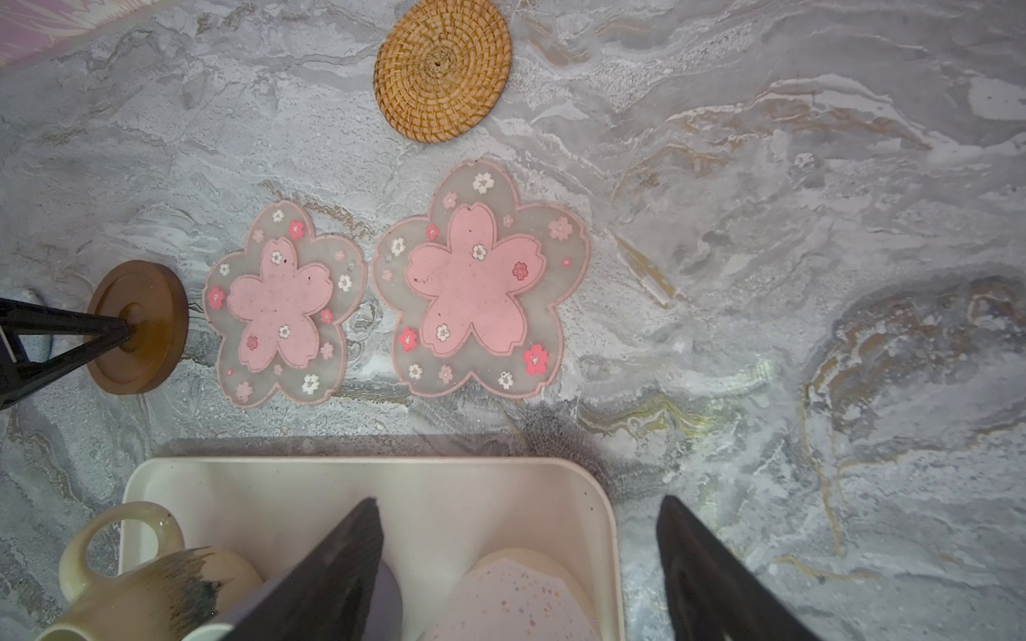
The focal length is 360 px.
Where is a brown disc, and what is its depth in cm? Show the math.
Position in the image: (140, 295)
Opposite edges: (137, 393), (138, 261)
Apparent span = √((138 - 137)² + (393 - 261)²) = 132 px
Physical span ≈ 10.6 cm
Depth = focal length × physical span / apparent span = 360 × 10.6 / 132 = 28.9 cm
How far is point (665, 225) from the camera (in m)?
0.22
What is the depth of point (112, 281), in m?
0.32
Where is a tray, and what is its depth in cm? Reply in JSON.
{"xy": [461, 508], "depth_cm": 22.9}
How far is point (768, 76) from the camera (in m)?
0.21
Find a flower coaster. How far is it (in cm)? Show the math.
Position in the image: (479, 265)
Opposite edges: (444, 394), (504, 173)
Apparent span = √((504 - 444)² + (394 - 173)²) = 229 px
Physical span ≈ 14.6 cm
Depth = focal length × physical span / apparent span = 360 × 14.6 / 229 = 23.0 cm
